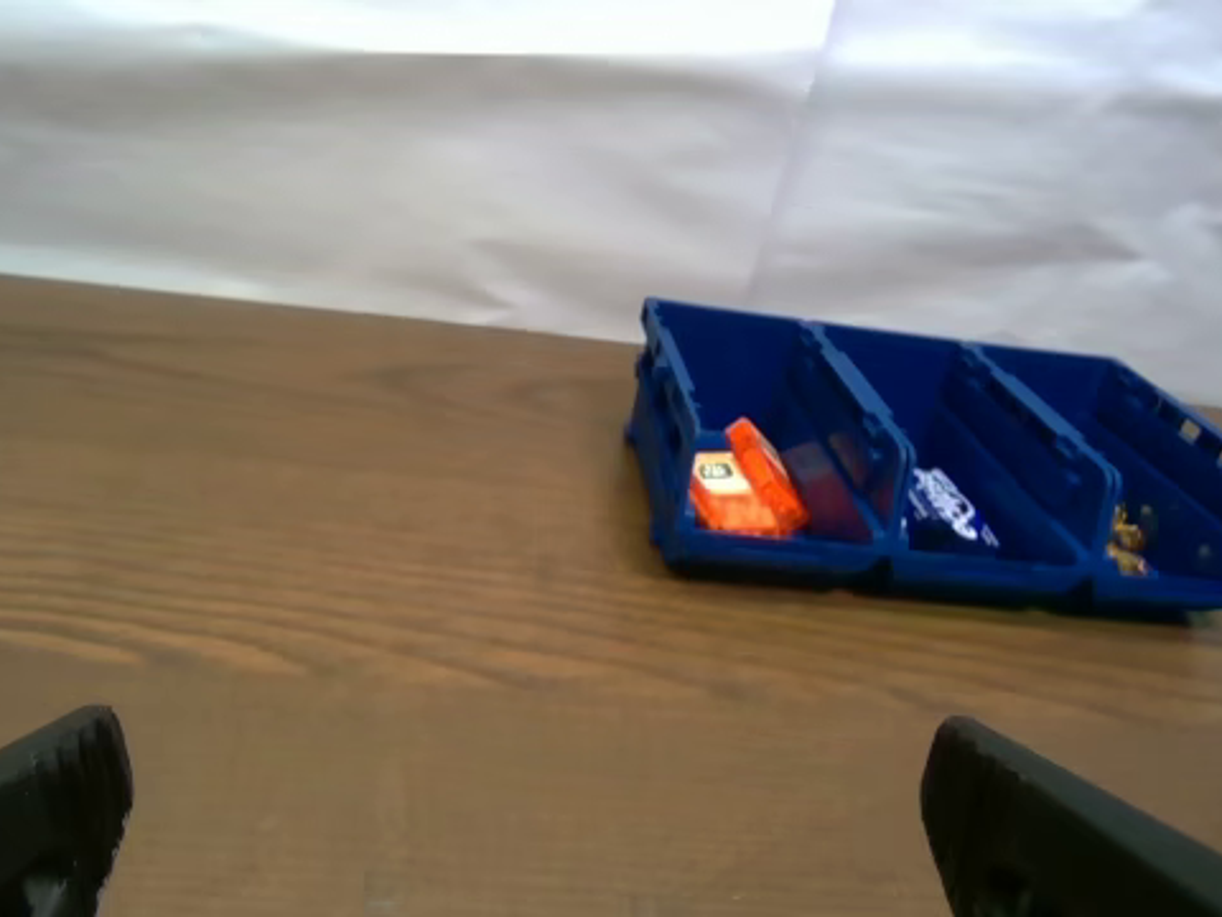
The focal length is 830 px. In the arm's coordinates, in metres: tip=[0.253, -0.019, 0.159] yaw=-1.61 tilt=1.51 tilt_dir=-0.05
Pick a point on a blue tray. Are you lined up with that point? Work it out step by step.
Blue tray: pixel (1050, 431)
Spot straight below the gripper: below the picture
Offset right in the picture ≈ 0.260 m
Offset up in the picture ≈ 0.306 m
Picture right, in the arm's axes = (cos(yaw), sin(yaw)) = (cos(-1.61), sin(-1.61)) = (-0.039, -0.999)
Picture up, in the arm's axes = (-sin(yaw), cos(yaw)) = (0.999, -0.039)
Move = offset right × picture right + offset up × picture up = 0.260 × (-0.039, -0.999) + 0.306 × (0.999, -0.039) = (0.296, -0.272) m
New position = tip + move = (0.253, -0.019) + (0.296, -0.272) = (0.549, -0.291) m
Distance to move = √(0.296² + (-0.272)²) = 0.402 m
Lined up (within 0.02 m)? 0.402 ≥ 0.02, so no
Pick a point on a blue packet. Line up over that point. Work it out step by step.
Blue packet: pixel (943, 520)
Spot straight below the gripper: below the picture
Offset right in the picture ≈ 0.214 m
Offset up in the picture ≈ 0.280 m
Picture right, in the arm's axes = (cos(yaw), sin(yaw)) = (cos(-1.61), sin(-1.61)) = (-0.039, -0.999)
Picture up, in the arm's axes = (-sin(yaw), cos(yaw)) = (0.999, -0.039)
Move = offset right × picture right + offset up × picture up = 0.214 × (-0.039, -0.999) + 0.280 × (0.999, -0.039) = (0.271, -0.225) m
New position = tip + move = (0.253, -0.019) + (0.271, -0.225) = (0.524, -0.244) m
Distance to move = √(0.271² + (-0.225)²) = 0.352 m
Lined up already (within 0.02 m)? 0.352 ≥ 0.02, so no
